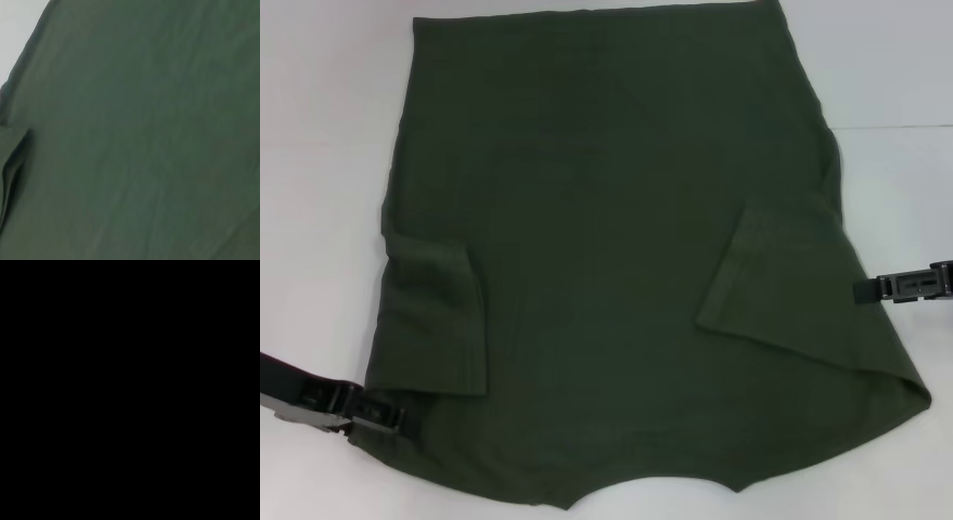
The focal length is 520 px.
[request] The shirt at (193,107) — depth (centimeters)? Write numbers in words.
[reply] forty centimetres
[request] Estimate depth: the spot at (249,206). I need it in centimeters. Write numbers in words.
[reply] thirty-two centimetres
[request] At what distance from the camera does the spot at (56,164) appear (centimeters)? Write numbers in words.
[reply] forty-seven centimetres
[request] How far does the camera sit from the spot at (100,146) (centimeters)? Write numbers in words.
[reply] forty-five centimetres
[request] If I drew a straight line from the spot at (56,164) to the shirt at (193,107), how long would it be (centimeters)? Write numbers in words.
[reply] fifteen centimetres
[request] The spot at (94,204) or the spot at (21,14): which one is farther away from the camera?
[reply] the spot at (21,14)
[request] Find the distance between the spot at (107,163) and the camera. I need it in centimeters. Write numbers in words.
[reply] forty-three centimetres
